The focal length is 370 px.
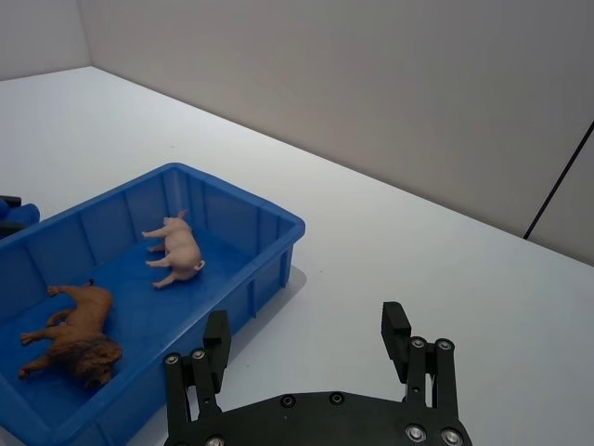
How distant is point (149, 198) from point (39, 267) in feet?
0.387

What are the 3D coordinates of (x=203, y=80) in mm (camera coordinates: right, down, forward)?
(-167, -263, 671)

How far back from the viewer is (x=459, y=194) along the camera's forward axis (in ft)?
1.596

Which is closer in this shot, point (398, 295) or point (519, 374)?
point (519, 374)

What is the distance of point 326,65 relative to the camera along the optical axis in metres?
0.518

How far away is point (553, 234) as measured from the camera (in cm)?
43.7

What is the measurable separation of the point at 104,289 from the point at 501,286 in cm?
39.1

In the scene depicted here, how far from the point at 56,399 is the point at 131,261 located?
140 millimetres

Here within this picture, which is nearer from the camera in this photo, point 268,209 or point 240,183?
point 268,209

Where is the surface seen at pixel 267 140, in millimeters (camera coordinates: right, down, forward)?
(-45, -138, 609)

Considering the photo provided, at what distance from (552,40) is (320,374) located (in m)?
0.388

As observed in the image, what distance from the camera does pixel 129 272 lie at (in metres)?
0.356

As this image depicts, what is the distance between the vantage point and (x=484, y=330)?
33.8 cm

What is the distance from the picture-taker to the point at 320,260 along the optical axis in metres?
0.400

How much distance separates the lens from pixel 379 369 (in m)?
0.300

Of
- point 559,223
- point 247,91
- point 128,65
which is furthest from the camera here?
point 128,65

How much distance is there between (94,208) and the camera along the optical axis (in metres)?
0.333

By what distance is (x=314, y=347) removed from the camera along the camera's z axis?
313mm

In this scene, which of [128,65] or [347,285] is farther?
[128,65]

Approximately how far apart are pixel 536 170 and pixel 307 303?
0.307 metres

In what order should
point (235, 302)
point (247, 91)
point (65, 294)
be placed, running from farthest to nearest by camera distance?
point (247, 91) → point (65, 294) → point (235, 302)

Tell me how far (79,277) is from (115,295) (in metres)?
0.043

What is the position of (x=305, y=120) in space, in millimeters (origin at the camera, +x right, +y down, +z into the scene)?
(18, -164, 582)
